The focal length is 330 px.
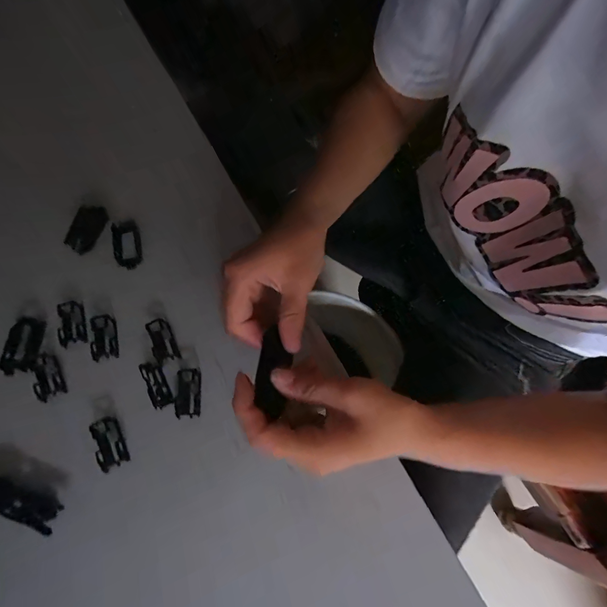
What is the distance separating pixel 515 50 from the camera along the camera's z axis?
196mm

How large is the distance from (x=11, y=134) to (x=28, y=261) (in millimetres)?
113

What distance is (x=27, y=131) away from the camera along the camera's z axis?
0.23 meters

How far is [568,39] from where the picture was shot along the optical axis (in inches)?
6.79

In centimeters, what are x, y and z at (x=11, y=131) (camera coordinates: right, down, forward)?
(-20.1, -11.8, 22.6)

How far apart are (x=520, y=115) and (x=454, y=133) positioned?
2.06 inches

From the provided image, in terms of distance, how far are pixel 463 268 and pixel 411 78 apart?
0.18 metres

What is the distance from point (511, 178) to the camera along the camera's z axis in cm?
23.1

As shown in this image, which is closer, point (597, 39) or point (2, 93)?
point (597, 39)

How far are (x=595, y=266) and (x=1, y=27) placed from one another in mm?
350

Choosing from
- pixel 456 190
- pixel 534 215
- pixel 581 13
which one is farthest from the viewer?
pixel 456 190

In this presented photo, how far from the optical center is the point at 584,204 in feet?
0.66

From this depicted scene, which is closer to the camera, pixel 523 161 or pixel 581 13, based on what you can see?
pixel 581 13

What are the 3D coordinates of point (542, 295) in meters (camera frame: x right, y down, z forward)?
(0.173, -0.006, 0.238)

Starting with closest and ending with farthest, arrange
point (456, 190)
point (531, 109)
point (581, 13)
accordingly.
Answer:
point (581, 13) → point (531, 109) → point (456, 190)

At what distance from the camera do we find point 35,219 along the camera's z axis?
0.28 metres

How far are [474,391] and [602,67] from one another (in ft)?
1.13

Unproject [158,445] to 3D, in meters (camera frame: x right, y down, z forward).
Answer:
(-0.151, 0.148, 0.343)

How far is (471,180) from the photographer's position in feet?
0.82

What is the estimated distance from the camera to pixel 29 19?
16.4 cm

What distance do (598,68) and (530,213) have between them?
8.8 cm

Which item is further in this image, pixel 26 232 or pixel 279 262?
pixel 26 232

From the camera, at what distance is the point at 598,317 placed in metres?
0.21
